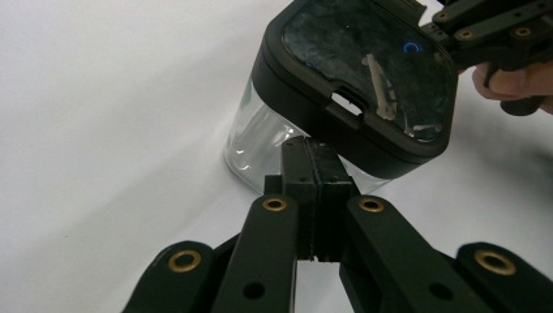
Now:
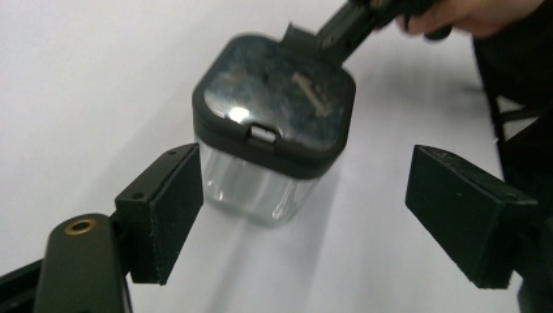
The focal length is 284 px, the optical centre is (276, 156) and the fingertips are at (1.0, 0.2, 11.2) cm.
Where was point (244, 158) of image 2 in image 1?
[305, 130]
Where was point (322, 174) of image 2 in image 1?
[398, 176]
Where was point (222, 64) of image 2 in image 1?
[307, 5]
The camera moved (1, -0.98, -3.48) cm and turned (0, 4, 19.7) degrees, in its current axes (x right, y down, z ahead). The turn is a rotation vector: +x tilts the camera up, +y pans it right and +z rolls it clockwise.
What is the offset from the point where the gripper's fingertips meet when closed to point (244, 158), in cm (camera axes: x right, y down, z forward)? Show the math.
Match in image 1: (305, 130)
Lens distortion: small
Corrected for the turn = (305, 130) rotated by (0, -4, -19.7) degrees = (275, 125)
Disparity in y = 125 − 158 = -33 px
Pixels from centre = 125 − 156 = -31 px
Depth = (focal length × move down − pixels from centre × move ahead) / disparity = (284 × (-0.98) − (-31) × (-3.48)) / (-33) = (-278.32 − 107.88) / (-33) = -386.2 / (-33) = 11.7 cm
Right of the camera = (x − centre x) × depth / focal length = (244 − 276) × 11.7 / 284 = -1.3 cm
Down from the camera = (y − centre y) × depth / focal length = (158 − 156) × 11.7 / 284 = 0.1 cm
Offset = (right, down, depth) − fingertips = (-1.3, 0.1, 11.7) − (1.0, 0.2, 11.2) = (-2.3, -0.1, 0.5) cm
Is that point where the fingertips would close? maybe
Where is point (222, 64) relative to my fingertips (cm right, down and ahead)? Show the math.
Match in image 1: (307, 5)
Lens distortion: small
Corrected for the turn = (307, 5) rotated by (0, -4, -19.7) degrees = (235, 7)
Disparity in y = 7 − 64 = -57 px
Pixels from centre = 7 − 156 = -149 px
Depth = (focal length × move down − pixels from centre × move ahead) / disparity = (284 × (-0.98) − (-149) × (-3.48)) / (-57) = (-278.32 − 518.52) / (-57) = -796.84 / (-57) = 14.0 cm
Right of the camera = (x − centre x) × depth / focal length = (222 − 276) × 14.0 / 284 = -2.7 cm
Down from the camera = (y − centre y) × depth / focal length = (64 − 156) × 14.0 / 284 = -4.5 cm
Offset = (right, down, depth) − fingertips = (-2.7, -4.5, 14.0) − (1.0, 0.2, 11.2) = (-3.7, -4.7, 2.8) cm
Is that point where the fingertips would close? no
